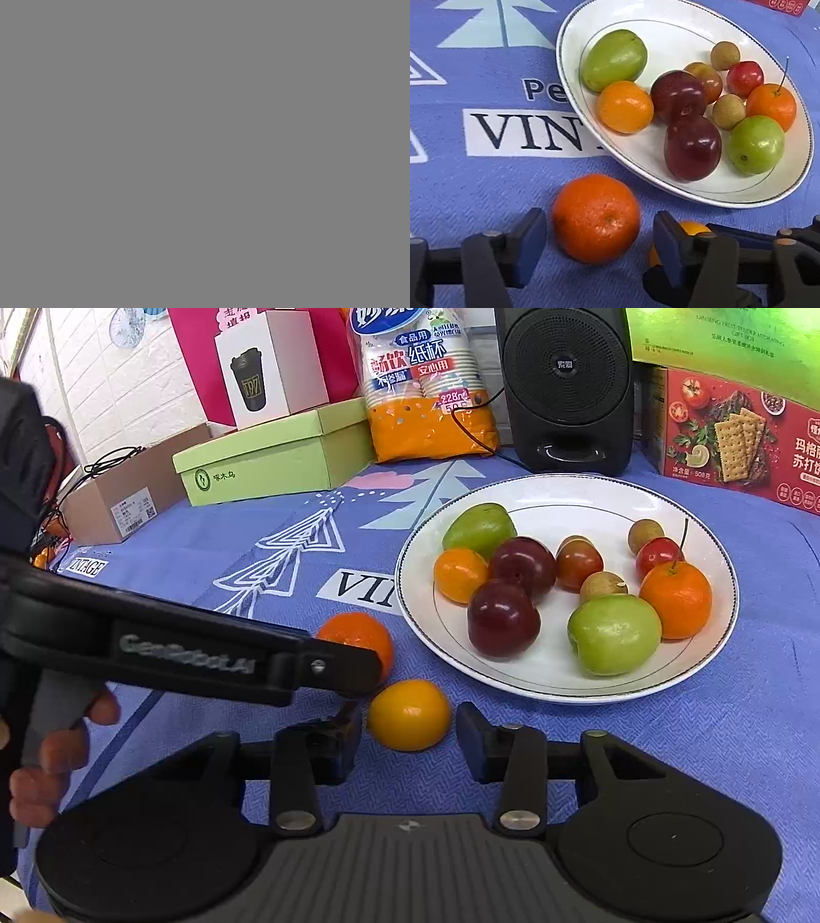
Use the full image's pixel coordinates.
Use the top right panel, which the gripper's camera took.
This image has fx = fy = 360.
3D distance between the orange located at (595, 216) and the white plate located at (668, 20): 8 inches.
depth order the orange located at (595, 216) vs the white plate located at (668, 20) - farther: The white plate.
